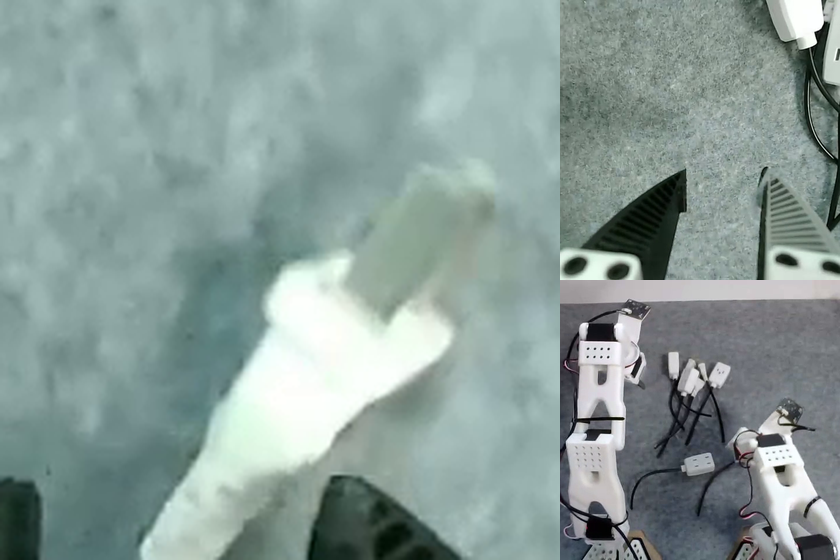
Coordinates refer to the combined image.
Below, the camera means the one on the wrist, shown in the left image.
What distance is the point at column 53, row 257 from the camera at? I need it in inches.
Answer:
About 5.2 inches.
What distance is the white two-prong plug at pixel column 326, row 361 from the camera at? I need it in inches.
Answer:
About 4.9 inches.
What distance is the point at column 299, row 348 from the camera at? I need it in inches.
Answer:
About 4.9 inches.
